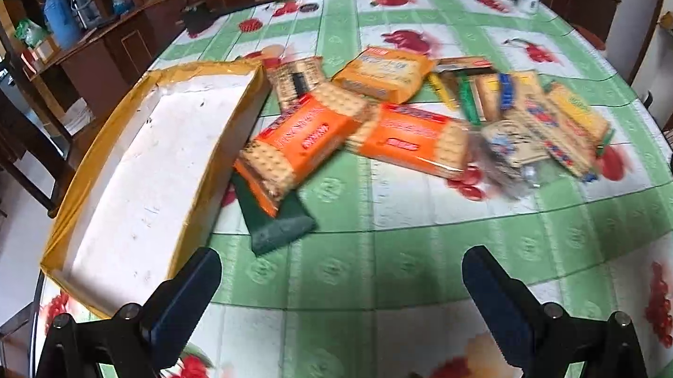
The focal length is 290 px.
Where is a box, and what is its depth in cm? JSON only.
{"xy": [142, 201], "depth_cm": 24.0}
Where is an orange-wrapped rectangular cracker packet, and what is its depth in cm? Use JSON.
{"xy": [285, 152], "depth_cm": 21.6}
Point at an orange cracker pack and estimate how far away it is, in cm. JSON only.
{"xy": [384, 74], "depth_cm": 27.8}
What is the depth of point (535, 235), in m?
0.183
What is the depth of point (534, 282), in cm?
16.1
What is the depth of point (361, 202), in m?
0.220
